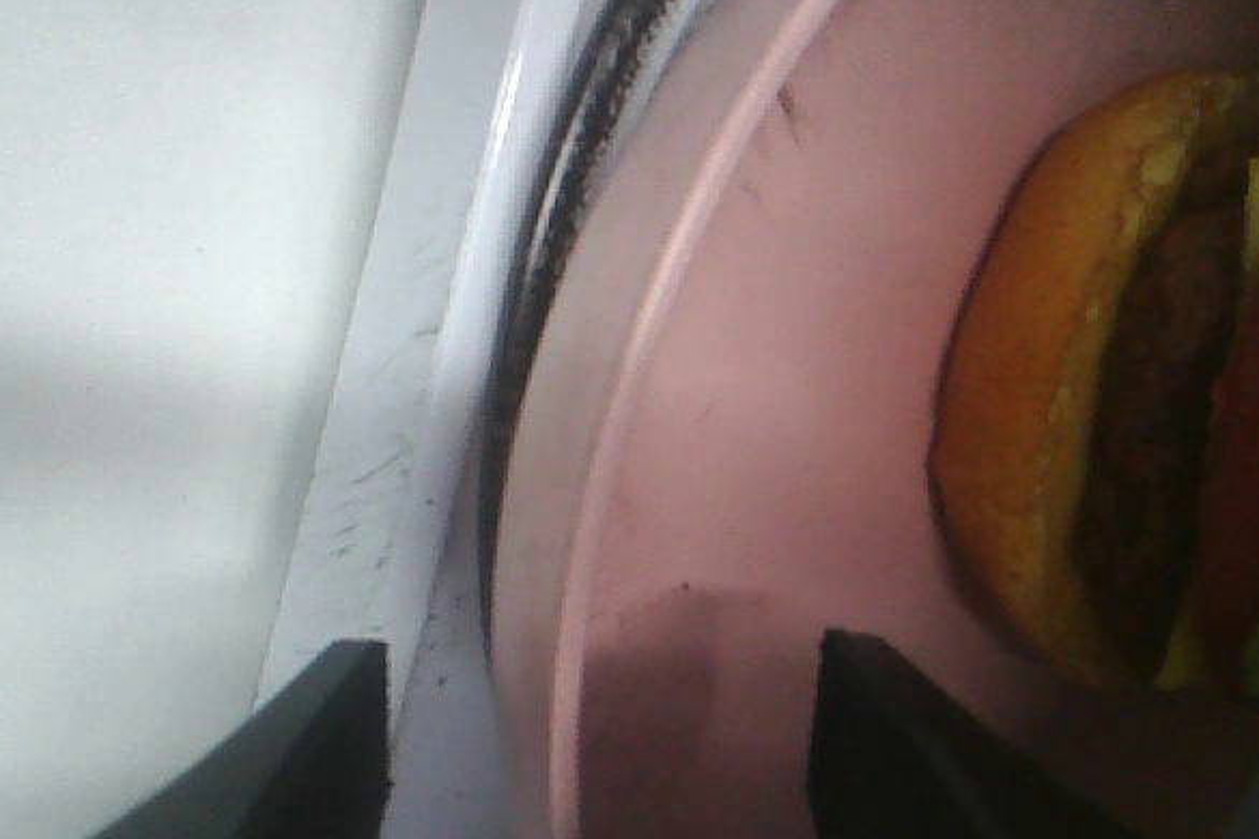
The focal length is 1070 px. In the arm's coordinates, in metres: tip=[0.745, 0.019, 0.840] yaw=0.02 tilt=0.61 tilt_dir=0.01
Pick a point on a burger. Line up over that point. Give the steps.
Burger: pixel (1111, 450)
Spot straight below the gripper: (460, 594)
Gap right in the image ~ 0.083 m
Gap up in the image ~ 0.016 m
Image right, in the arm's axes = (cos(yaw), sin(yaw)) = (cos(0.02), sin(0.02)) = (1.000, 0.020)
Image up, in the arm's axes = (-sin(yaw), cos(yaw)) = (-0.020, 1.000)
Move = gap right * image right + gap up * image up = 0.083 * (1.000, 0.020) + 0.016 * (-0.020, 1.000) = (0.083, 0.018) m
Target = tip + move = (0.745, 0.019) + (0.083, 0.018) = (0.828, 0.037) m
Length of the move = sqrt(0.083**2 + 0.018**2) = 0.085 m
Lined up before moving (within 0.02 m)? 0.085 >= 0.02, so no
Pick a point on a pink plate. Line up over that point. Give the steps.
Pink plate: pixel (715, 504)
Spot straight below the gripper: (460, 594)
Gap right in the image ~ 0.036 m
Gap up in the image ~ 0.009 m
Image right, in the arm's axes = (cos(yaw), sin(yaw)) = (cos(0.02), sin(0.02)) = (1.000, 0.020)
Image up, in the arm's axes = (-sin(yaw), cos(yaw)) = (-0.020, 1.000)
Move = gap right * image right + gap up * image up = 0.036 * (1.000, 0.020) + 0.009 * (-0.020, 1.000) = (0.036, 0.010) m
Target = tip + move = (0.745, 0.019) + (0.036, 0.010) = (0.781, 0.029) m
Length of the move = sqrt(0.036**2 + 0.010**2) = 0.037 m
Lined up before moving (within 0.02 m)? 0.037 >= 0.02, so no
